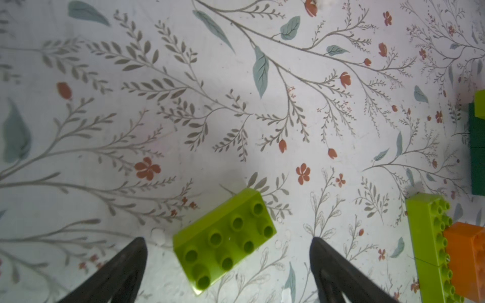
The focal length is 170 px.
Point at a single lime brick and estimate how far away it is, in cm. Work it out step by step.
Location: (225, 241)
Edges: (182, 267), (268, 211)
Size in pixels = √((268 − 182)² + (267 − 211)²) = 103 px
Physical size ≈ 5.9 cm
Depth = focal length × physical size / size in pixels = 170 × 5.9 / 103 = 9.7 cm
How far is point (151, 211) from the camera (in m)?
0.107
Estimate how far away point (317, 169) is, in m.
0.148
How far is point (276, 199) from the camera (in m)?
0.134
